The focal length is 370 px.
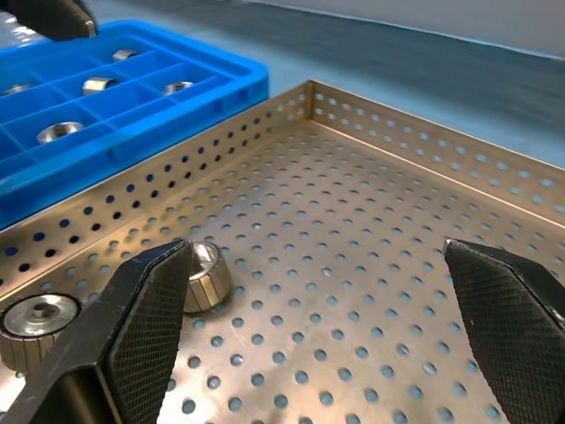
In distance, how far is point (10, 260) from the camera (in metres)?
0.20

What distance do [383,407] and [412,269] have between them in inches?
3.48

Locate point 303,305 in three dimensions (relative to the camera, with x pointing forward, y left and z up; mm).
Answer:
(210, -12, -53)

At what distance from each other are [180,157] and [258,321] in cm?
13.1

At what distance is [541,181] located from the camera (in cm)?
25.6

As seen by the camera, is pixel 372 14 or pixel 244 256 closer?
pixel 244 256

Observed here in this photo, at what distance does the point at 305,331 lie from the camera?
0.20 metres

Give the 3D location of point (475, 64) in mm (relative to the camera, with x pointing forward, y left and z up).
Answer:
(459, -240, 183)

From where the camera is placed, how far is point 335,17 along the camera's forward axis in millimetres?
606

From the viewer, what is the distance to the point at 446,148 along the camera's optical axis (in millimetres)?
289

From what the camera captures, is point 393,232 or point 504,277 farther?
point 393,232

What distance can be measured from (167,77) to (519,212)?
1.082ft

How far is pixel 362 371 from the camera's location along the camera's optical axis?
0.18 metres

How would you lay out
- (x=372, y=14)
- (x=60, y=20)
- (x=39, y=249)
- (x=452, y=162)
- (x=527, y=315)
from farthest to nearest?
(x=372, y=14) > (x=452, y=162) > (x=39, y=249) > (x=60, y=20) > (x=527, y=315)

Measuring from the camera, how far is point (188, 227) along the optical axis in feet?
0.83

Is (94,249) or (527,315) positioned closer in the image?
(527,315)

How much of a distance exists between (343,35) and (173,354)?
1.819ft

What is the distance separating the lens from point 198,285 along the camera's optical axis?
0.19 m

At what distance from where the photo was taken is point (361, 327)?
200 millimetres

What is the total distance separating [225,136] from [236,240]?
3.58 inches

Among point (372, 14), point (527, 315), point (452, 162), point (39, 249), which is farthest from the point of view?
point (372, 14)

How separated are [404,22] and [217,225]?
477 mm

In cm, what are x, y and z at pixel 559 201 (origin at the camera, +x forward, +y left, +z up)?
(25.5, -19.1, 0.7)
